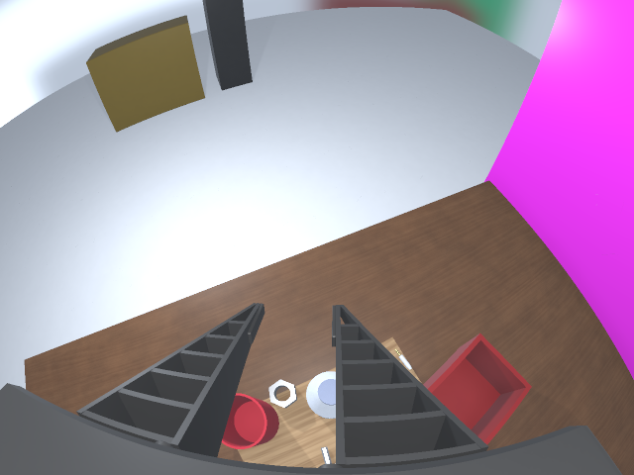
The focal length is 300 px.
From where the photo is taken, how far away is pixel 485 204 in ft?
2.073

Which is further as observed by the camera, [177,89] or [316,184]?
[177,89]

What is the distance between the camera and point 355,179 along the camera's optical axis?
5.057 ft

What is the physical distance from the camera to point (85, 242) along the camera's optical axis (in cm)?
135.8

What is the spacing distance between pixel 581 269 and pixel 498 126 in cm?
184.6

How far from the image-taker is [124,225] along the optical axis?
141.6 centimetres

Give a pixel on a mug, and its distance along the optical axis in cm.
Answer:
[250, 423], 39.5 cm

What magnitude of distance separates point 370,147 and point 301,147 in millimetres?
400

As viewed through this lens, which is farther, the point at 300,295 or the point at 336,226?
the point at 336,226

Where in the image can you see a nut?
[276,387]

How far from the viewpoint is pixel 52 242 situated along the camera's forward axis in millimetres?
1366

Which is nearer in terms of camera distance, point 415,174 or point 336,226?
point 336,226

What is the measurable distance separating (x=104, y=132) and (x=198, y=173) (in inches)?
49.10

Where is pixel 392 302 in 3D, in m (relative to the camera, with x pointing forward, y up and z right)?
(0.508, -0.113, 0.131)

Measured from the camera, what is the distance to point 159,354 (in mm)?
458

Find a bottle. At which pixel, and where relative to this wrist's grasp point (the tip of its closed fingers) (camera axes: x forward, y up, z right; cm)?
[324, 395], offset (16.4, -14.0, 1.5)

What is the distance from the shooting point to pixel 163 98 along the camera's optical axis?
1943mm

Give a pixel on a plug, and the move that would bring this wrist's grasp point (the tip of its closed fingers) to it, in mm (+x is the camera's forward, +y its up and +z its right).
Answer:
(403,360), offset (300, -162, 144)

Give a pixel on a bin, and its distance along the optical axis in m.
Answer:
(478,387), 0.407 m

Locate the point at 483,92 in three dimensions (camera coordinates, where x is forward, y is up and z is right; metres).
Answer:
(2.187, 1.293, 1.449)

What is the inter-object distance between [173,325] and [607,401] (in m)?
0.866

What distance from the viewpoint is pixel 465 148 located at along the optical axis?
1.701 metres
